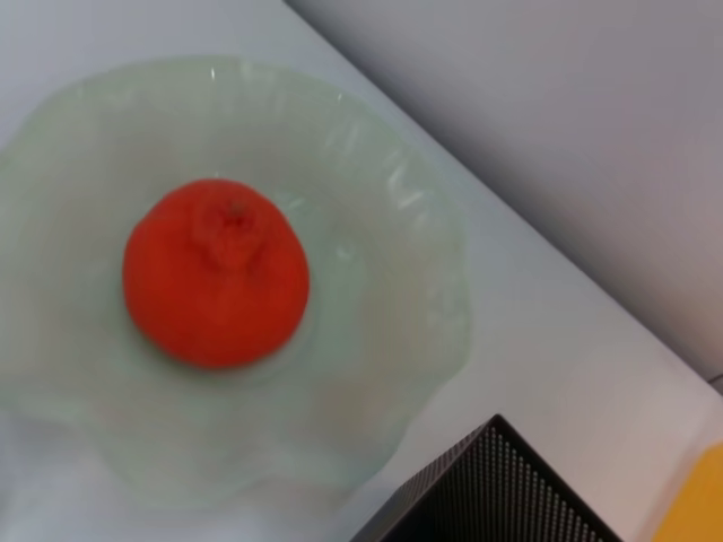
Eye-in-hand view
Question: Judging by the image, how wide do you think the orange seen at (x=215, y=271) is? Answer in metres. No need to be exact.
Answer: 0.08 metres

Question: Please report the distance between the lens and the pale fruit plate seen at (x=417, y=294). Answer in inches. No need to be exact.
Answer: 14 inches

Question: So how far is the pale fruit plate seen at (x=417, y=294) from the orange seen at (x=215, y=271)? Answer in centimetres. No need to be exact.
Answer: 11 centimetres

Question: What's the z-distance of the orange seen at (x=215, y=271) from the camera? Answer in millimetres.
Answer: 281 millimetres

